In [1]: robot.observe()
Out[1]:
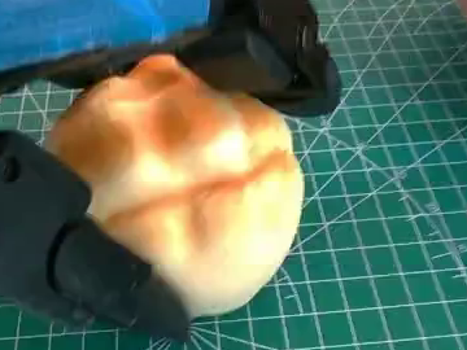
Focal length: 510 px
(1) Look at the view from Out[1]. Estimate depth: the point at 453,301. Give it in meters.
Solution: 0.16
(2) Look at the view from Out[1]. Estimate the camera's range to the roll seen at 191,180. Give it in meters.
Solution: 0.10
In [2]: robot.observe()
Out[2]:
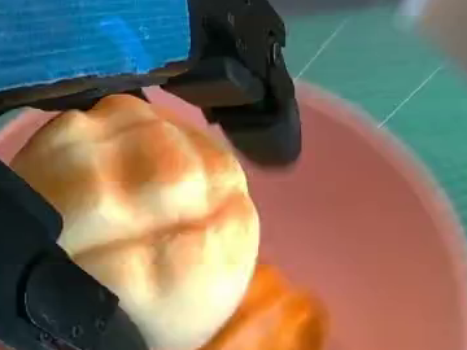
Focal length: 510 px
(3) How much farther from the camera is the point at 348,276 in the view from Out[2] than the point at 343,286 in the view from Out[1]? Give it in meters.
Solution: 0.08
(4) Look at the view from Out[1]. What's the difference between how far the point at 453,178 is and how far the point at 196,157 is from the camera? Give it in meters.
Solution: 0.09
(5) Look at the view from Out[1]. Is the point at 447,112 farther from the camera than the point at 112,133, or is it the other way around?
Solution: point at 447,112
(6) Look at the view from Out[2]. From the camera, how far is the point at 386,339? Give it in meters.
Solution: 0.22
